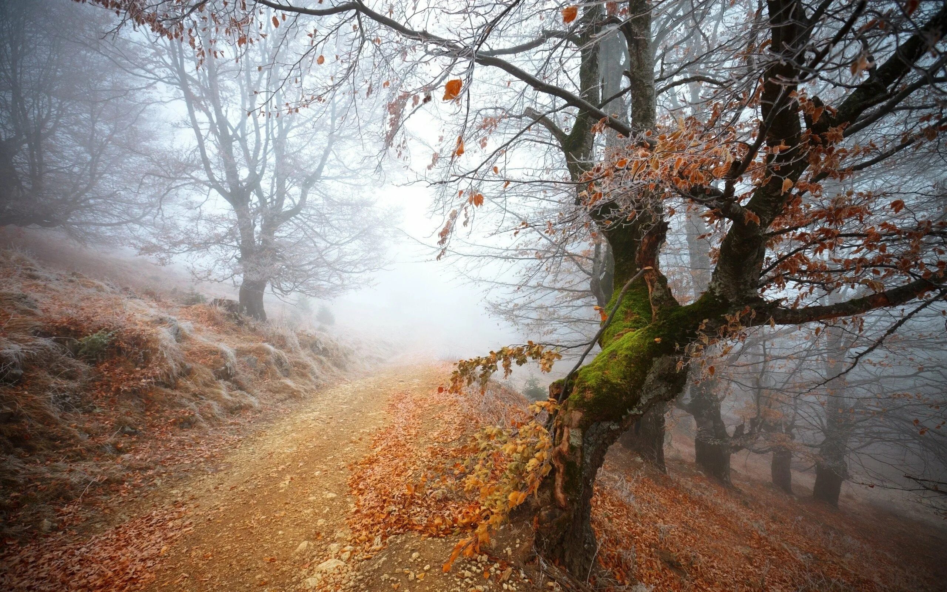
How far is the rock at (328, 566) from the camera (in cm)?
293.8
